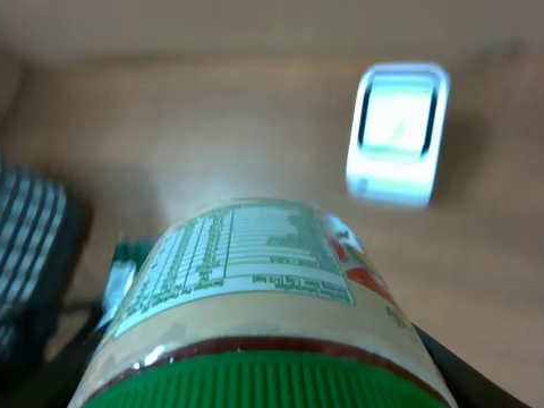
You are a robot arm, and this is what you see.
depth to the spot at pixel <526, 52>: 42.4 cm
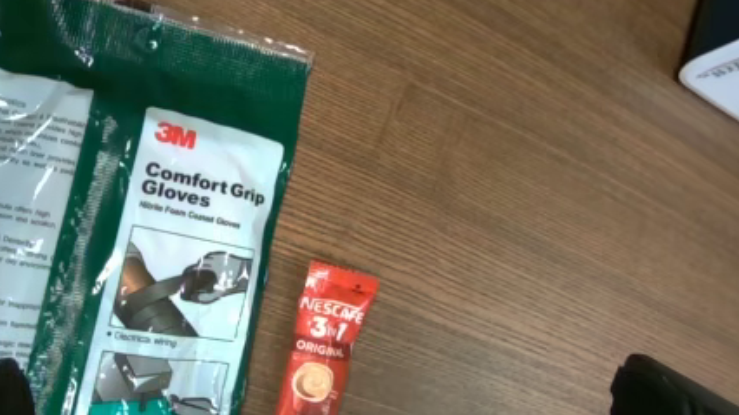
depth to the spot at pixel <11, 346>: 19.1 cm
